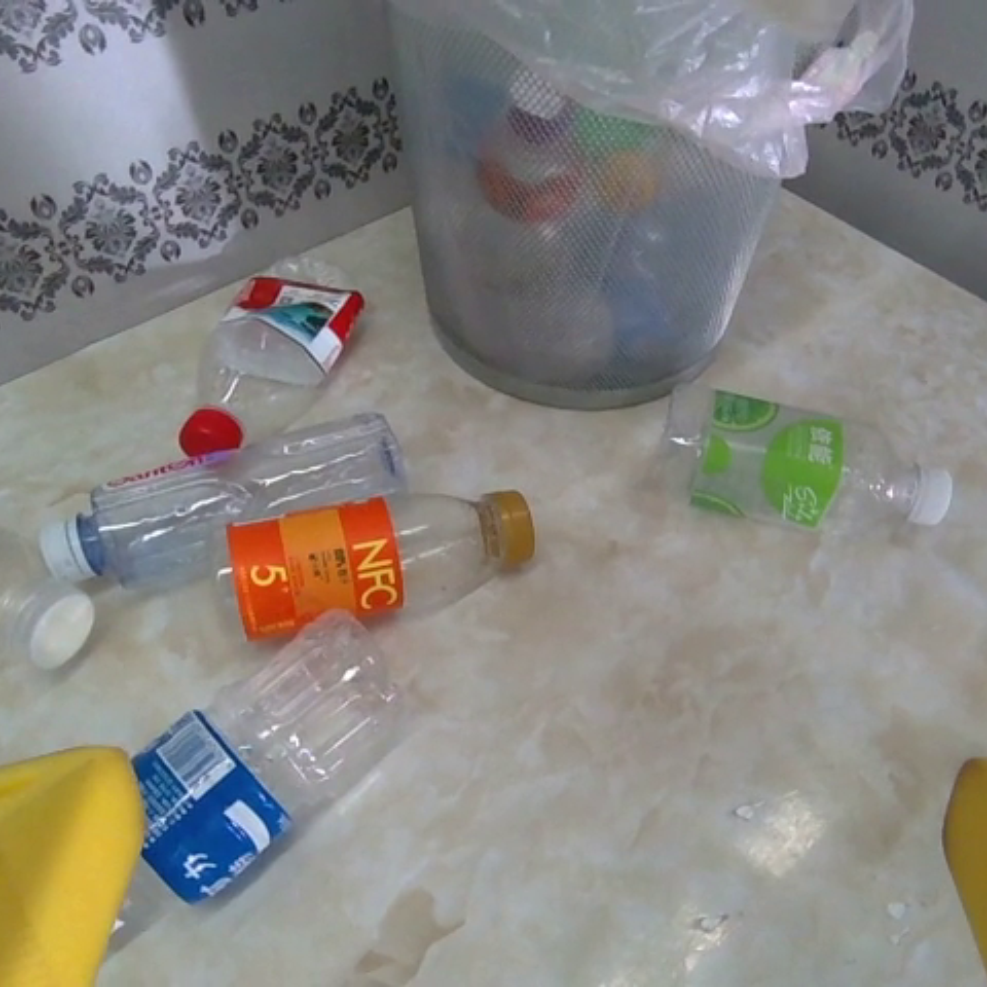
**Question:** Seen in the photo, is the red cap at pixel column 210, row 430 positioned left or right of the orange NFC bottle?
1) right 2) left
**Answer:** 2) left

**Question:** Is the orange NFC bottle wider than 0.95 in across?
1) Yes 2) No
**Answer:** 1) Yes

